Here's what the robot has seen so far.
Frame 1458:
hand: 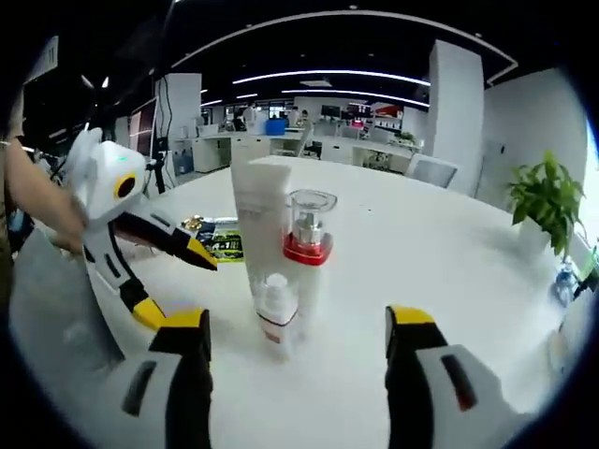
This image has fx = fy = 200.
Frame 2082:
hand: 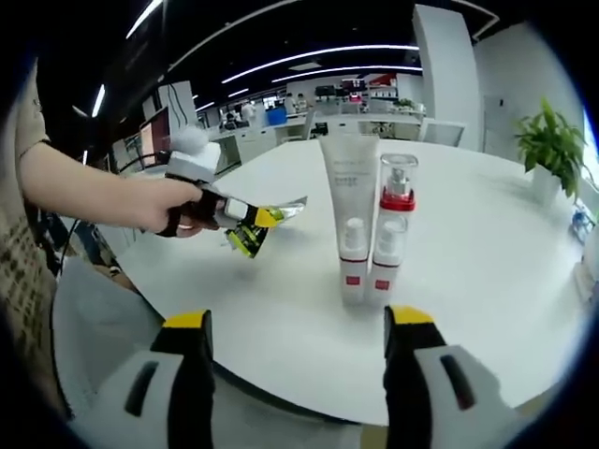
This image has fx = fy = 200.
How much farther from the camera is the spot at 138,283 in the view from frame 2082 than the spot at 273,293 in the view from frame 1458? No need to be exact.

181mm.

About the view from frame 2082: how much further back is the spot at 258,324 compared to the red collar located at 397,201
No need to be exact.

About 50mm.

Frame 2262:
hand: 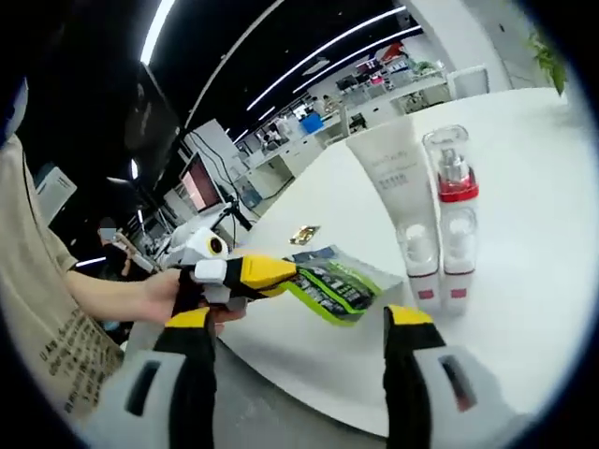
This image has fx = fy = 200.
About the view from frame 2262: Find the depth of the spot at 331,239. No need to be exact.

About 398mm.

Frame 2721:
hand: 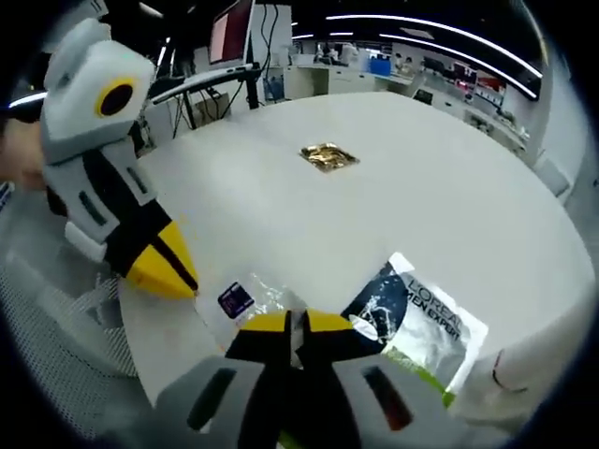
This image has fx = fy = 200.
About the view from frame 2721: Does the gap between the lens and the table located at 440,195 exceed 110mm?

Yes.

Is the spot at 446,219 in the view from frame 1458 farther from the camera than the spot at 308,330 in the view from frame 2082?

Yes.

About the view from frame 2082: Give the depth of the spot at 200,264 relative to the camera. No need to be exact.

About 343mm.

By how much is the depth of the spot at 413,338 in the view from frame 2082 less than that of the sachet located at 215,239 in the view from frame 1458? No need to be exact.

309mm.

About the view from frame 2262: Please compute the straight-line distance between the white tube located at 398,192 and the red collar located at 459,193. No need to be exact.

About 55mm.

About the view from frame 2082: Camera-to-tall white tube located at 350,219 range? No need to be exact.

About 178mm.

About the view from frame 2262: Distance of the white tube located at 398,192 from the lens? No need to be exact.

About 151mm.

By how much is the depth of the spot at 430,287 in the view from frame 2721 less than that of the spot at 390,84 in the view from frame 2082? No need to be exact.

3777mm.

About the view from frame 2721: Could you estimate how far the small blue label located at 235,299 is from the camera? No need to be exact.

About 130mm.

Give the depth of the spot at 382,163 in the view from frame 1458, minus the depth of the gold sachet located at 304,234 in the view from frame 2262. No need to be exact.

3631mm.

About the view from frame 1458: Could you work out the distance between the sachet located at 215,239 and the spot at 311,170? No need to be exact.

About 630mm.

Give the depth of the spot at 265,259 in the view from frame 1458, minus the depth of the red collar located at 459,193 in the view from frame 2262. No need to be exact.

80mm.

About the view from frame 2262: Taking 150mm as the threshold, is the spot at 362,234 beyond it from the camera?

Yes.

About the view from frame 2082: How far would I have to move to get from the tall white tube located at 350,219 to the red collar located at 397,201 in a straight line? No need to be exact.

About 52mm.

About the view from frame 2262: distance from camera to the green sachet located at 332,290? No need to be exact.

About 149mm.

